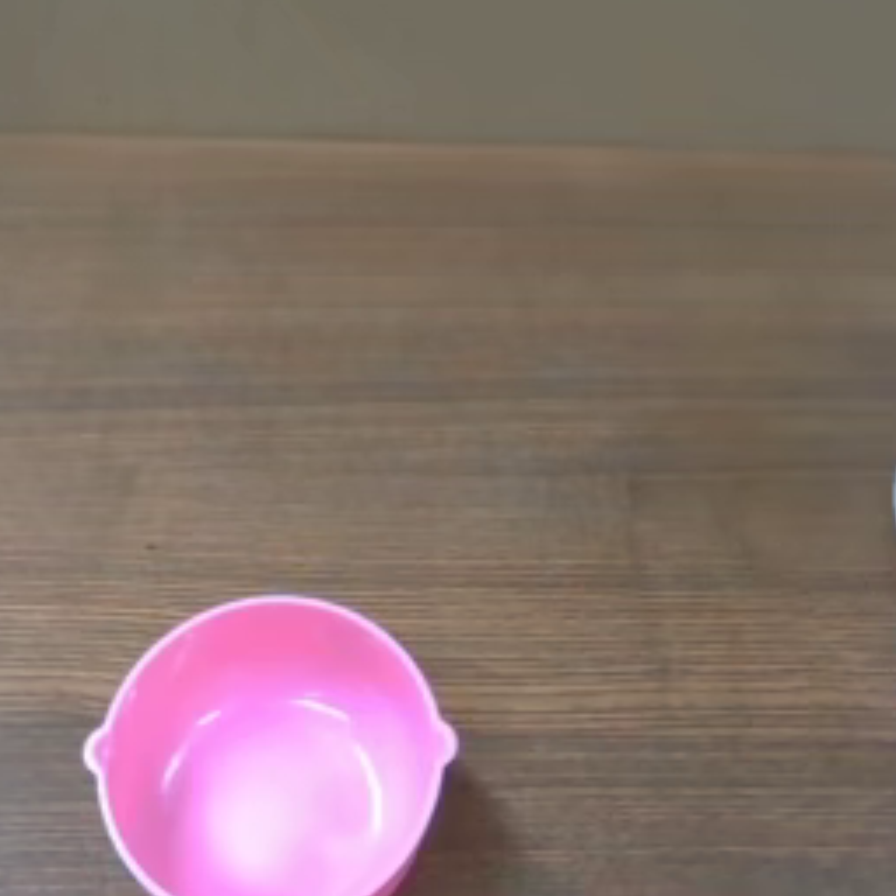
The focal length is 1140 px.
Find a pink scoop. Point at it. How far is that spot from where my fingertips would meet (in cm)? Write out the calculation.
Where the fingertips would meet: at (407, 681), depth ~ 9.5 cm
Pink scoop: at (271, 747), depth ~ 27.7 cm
Ahead = object depth - fingertip depth = 27.7 - 9.5 = 18.2 cm
Right of the fingertips ~ -3.5 cm
Down from the fingertips ~ 8.1 cm
Total distance = sqrt(ahead**2 + right**2 + down**2) = sqrt(18.2**2 + (-3.5)**2 + 8.1**2) = 20.2 cm
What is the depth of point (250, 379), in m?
0.43
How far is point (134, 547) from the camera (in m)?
0.35
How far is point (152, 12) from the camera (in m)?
0.59
